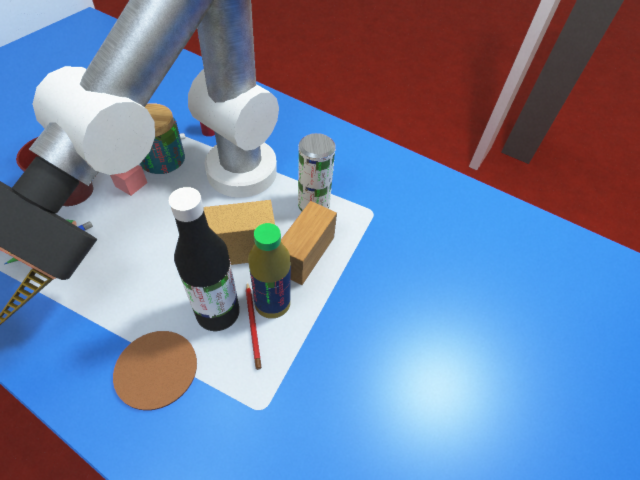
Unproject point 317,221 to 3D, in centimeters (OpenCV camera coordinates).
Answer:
(-0.4, -2.7, 62.9)

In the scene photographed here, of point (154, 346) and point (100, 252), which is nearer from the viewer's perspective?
point (154, 346)

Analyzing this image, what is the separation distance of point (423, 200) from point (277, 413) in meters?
0.42

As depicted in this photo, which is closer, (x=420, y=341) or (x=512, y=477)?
(x=512, y=477)

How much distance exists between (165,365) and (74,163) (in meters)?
0.26

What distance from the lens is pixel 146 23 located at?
468mm

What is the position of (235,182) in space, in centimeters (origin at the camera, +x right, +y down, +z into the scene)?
(-13.7, -9.3, 70.7)

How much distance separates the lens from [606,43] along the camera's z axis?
8.661ft

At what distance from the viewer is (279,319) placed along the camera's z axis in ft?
1.98

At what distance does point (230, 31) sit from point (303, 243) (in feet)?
0.93

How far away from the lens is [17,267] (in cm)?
63.2

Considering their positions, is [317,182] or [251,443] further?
[317,182]

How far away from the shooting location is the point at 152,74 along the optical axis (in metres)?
0.50

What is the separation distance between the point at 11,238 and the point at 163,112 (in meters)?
0.32

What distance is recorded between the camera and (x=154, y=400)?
526 millimetres

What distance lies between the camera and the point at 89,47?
3.229ft

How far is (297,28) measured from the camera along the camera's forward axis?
8.426 ft
